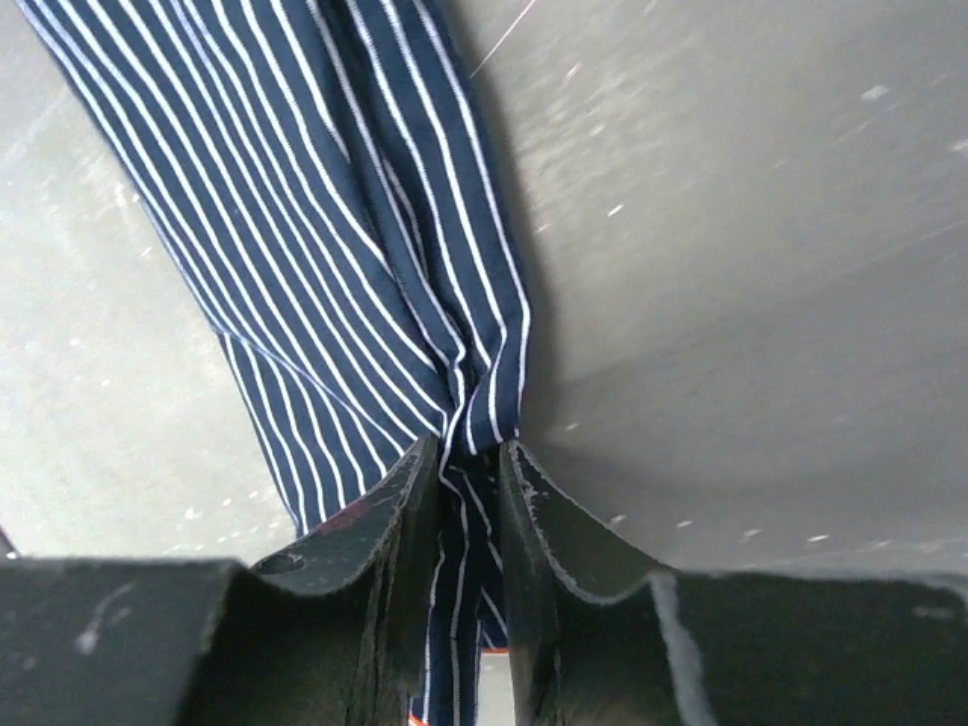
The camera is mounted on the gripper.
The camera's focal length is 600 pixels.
- lateral correction for the striped fabric at (300, 144): left
